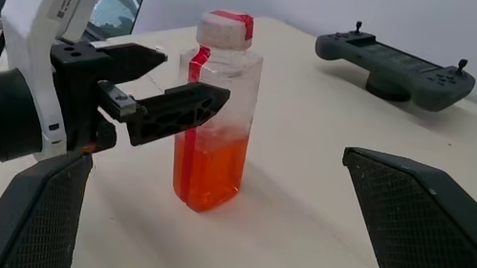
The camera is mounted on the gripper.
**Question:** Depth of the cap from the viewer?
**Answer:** 25.6 cm.

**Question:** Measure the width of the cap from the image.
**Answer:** 3.9 cm.

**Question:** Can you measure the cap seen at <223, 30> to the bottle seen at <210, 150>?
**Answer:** 9.2 cm.

